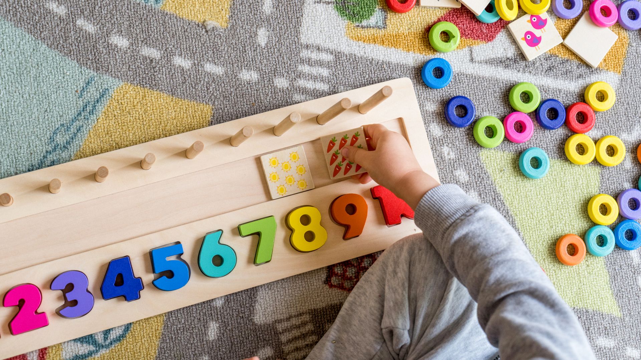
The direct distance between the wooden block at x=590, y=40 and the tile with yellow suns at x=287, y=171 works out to 34.0 centimetres.
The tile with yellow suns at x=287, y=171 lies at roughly 55.1 centimetres from the camera.
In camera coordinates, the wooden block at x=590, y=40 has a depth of 62.7 centimetres.
